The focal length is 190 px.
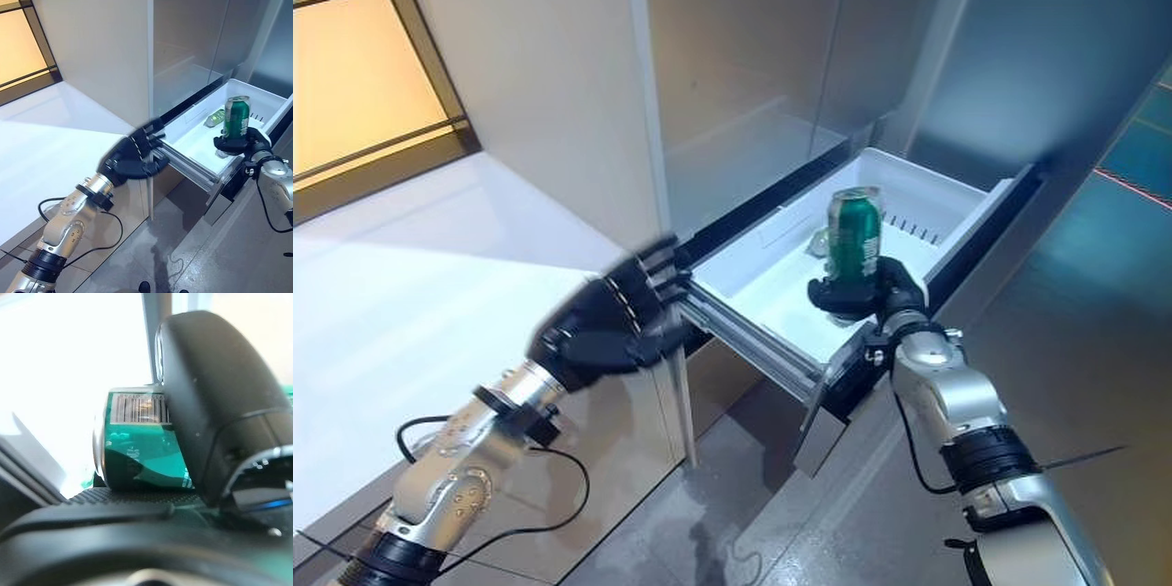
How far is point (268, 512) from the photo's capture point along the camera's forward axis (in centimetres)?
5.0

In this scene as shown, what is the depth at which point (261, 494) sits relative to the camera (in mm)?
52

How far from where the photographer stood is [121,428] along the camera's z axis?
73 mm

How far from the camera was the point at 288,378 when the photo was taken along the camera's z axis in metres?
0.291

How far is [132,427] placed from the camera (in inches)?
2.86

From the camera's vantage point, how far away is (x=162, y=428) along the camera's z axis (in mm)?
72

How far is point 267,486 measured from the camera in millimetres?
53

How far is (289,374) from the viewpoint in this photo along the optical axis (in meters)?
0.285
